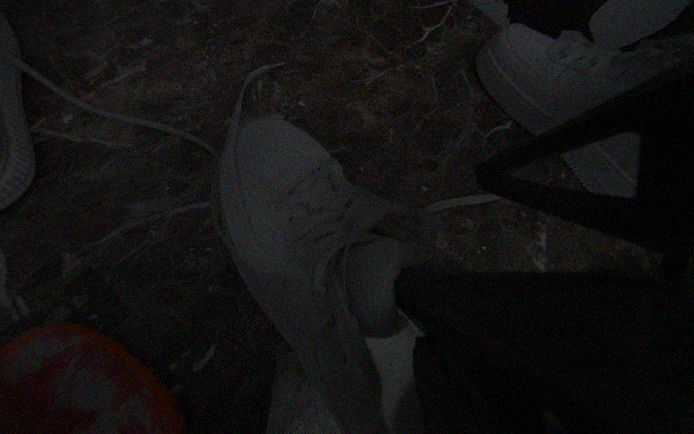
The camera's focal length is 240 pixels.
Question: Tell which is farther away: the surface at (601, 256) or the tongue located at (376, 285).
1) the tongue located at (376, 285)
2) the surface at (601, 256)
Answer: 2) the surface at (601, 256)

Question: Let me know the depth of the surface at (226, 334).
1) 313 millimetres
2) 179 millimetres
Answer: 2) 179 millimetres

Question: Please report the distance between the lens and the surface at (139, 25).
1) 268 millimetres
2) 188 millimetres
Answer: 1) 268 millimetres

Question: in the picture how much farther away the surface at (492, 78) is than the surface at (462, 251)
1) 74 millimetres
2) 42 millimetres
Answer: 1) 74 millimetres

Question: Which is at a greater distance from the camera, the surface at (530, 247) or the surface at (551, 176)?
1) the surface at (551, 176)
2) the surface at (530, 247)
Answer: 1) the surface at (551, 176)

